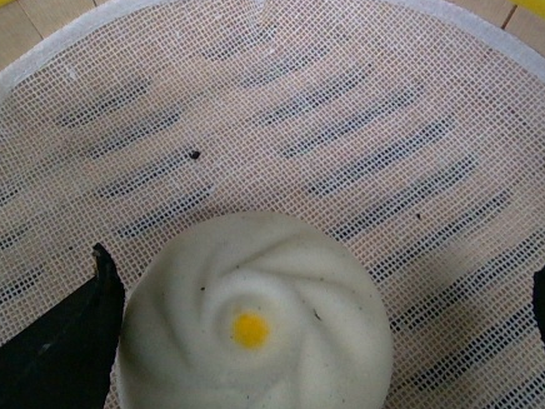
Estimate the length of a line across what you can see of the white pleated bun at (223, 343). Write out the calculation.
Real size: about 5.2 cm
Edge pixels: (120, 343), (391, 343)
Apparent size = 391 - 120 = 271 px
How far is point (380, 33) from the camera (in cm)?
14.5
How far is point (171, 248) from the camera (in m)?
0.103
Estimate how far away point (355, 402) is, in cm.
9.0
